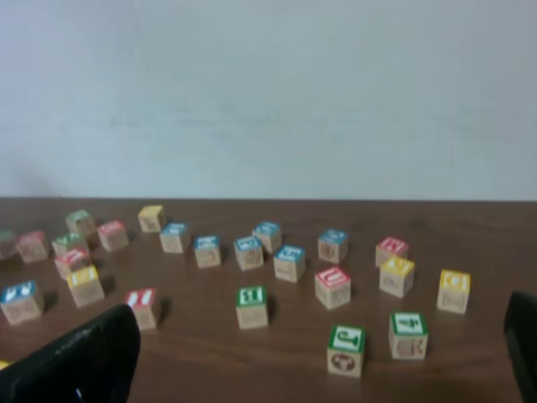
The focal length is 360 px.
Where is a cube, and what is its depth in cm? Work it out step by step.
Location: (346, 345)
Endpoints: (342, 374), (348, 326)
Size in pixels = √((348 - 342)² + (374 - 326)²) = 48 px
Actual size ≈ 4.1 cm
Distance = focal length · actual size / size in pixels = 360 · 4.1 / 48 = 30.7 cm
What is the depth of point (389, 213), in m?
0.591
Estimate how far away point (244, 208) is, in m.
0.629
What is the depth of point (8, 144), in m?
0.669
